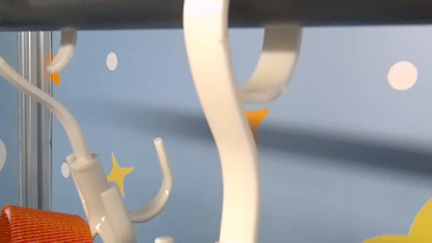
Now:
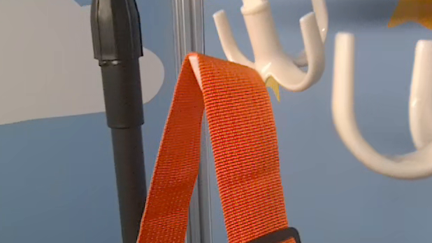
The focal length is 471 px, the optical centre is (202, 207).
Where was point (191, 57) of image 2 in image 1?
[6, 208]
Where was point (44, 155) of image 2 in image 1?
out of view
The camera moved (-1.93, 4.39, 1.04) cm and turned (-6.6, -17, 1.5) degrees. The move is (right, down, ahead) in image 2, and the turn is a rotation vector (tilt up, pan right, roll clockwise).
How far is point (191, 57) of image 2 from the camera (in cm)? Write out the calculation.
In image 1: (6, 208)
Lens distortion: small, but non-square pixels can throw off triangulation
Depth by eye ≈ 23.4 cm
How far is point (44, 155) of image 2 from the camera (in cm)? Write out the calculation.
In image 1: out of view, so can't triangulate
Depth by eye ≈ 64.1 cm
